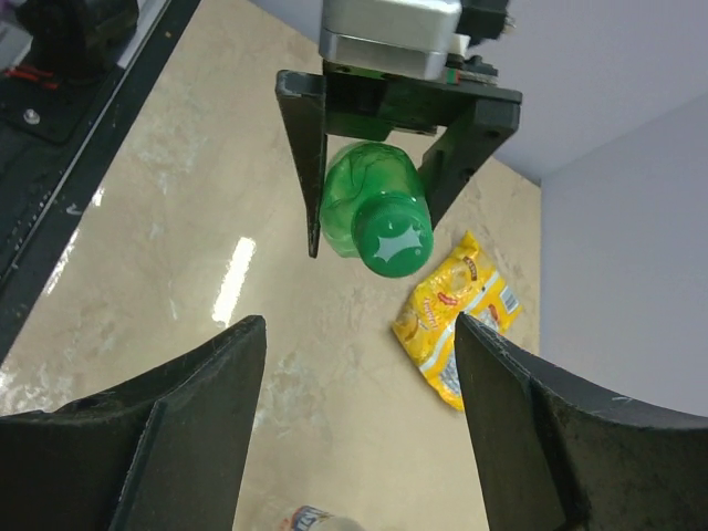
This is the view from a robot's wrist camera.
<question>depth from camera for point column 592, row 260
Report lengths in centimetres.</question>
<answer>Approx. 74.3 centimetres</answer>
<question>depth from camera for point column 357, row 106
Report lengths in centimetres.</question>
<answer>Approx. 20.5 centimetres</answer>
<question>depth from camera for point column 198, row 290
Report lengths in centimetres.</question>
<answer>Approx. 49.2 centimetres</answer>
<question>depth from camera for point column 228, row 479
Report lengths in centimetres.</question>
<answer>Approx. 10.9 centimetres</answer>
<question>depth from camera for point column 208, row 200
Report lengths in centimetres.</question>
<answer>Approx. 52.7 centimetres</answer>
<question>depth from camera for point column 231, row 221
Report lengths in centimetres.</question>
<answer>Approx. 53.5 centimetres</answer>
